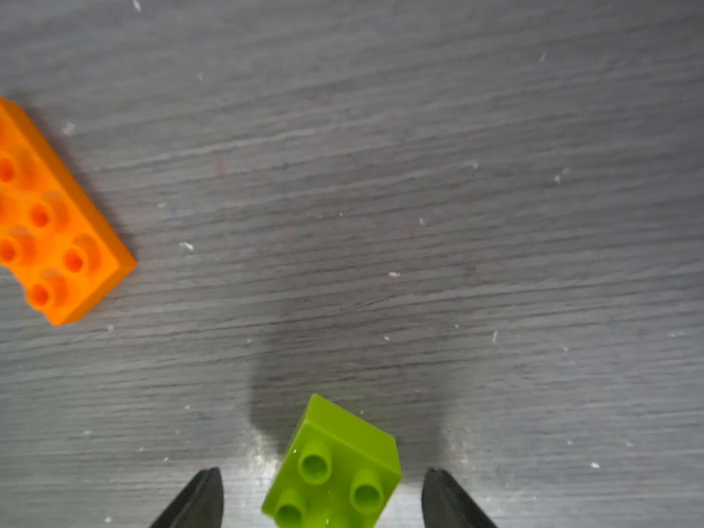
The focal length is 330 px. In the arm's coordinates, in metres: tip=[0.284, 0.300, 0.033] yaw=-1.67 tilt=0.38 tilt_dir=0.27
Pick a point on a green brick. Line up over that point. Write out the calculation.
Green brick: at (337, 478)
Spot straight below the gripper: (334, 484)
Error right in the picture: about 0.002 m
Error up in the picture: about 0.004 m
Picture right, in the arm's axes = (cos(yaw), sin(yaw)) = (cos(-1.67), sin(-1.67)) = (-0.099, -0.995)
Picture up, in the arm's axes = (-sin(yaw), cos(yaw)) = (0.995, -0.099)
Move = error right * picture right + error up * picture up = 0.002 * (-0.099, -0.995) + 0.004 * (0.995, -0.099) = (0.004, -0.002) m
New position = tip + move = (0.284, 0.300) + (0.004, -0.002) = (0.288, 0.298) m
Length of the move = sqrt(0.004^2 + (-0.002)^2) = 0.004 m
Already lined up (within 0.02 m)? 0.004 < 0.02, so yes
